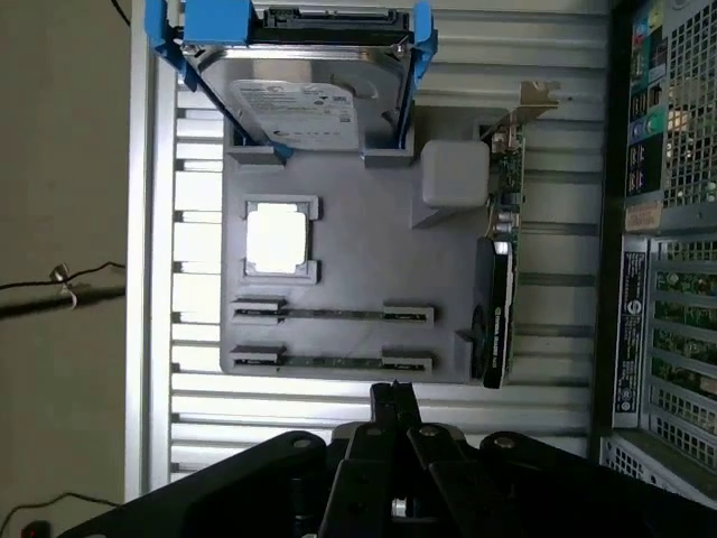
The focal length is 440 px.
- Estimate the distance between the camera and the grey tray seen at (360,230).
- 0.328m
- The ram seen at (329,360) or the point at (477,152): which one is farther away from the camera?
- the ram seen at (329,360)
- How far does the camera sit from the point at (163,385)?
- 0.347m
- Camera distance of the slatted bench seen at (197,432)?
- 0.349m
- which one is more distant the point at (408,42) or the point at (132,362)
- the point at (132,362)
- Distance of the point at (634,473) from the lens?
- 0.296m
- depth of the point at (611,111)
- 0.315m
